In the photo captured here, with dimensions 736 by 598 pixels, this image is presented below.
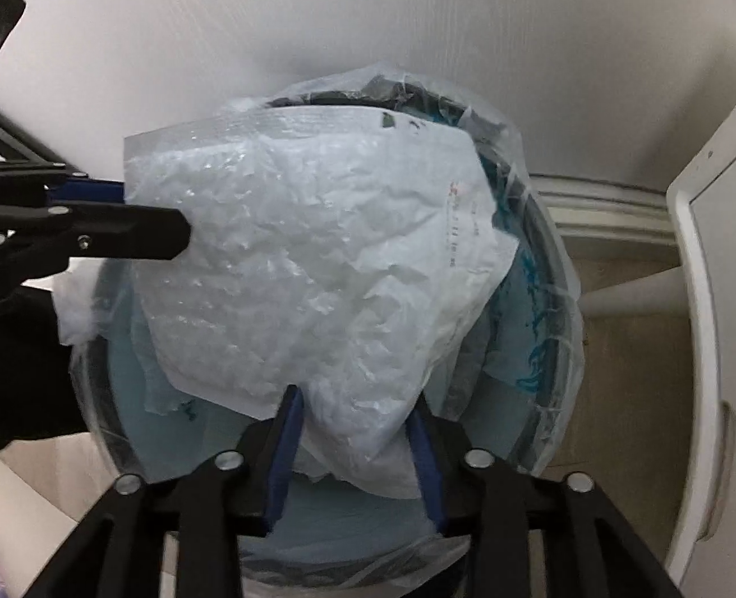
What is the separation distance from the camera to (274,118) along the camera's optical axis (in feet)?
0.39

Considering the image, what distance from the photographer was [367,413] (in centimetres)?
11.4

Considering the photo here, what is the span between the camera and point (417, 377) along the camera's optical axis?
0.358ft

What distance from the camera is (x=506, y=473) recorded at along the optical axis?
75mm

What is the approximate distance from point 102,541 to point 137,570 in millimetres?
14

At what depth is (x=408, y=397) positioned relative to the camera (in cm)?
10.9

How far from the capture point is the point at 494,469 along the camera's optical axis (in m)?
0.08

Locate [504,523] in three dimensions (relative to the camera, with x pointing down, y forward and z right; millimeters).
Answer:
(47, 57, 30)

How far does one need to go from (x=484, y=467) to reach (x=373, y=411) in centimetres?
4.5

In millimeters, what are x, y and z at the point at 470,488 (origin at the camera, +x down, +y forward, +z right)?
(47, 75, 26)

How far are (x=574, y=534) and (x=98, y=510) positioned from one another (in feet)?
0.36

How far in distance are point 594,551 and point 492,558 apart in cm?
2.4

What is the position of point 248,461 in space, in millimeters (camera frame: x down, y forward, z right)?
(45, 85, -33)

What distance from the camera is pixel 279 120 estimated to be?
0.384 feet

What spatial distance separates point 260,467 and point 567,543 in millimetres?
81

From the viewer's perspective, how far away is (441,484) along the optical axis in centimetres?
7.6

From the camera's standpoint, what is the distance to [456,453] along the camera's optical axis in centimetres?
8.9
